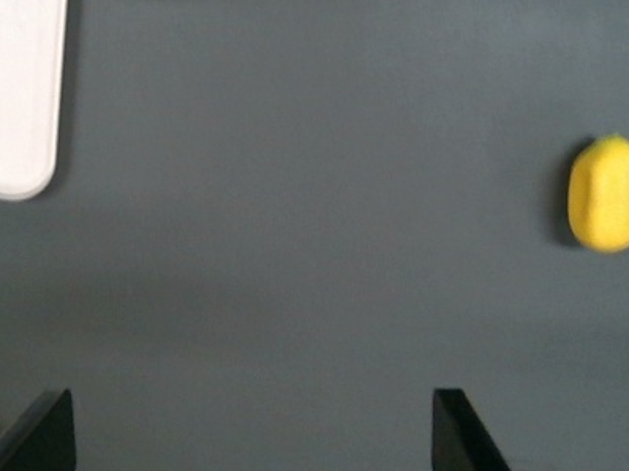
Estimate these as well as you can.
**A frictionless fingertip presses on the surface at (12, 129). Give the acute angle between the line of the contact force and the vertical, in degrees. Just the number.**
0

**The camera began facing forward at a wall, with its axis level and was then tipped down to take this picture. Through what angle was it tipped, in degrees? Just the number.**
75

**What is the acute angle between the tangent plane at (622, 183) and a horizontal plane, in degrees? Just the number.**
6

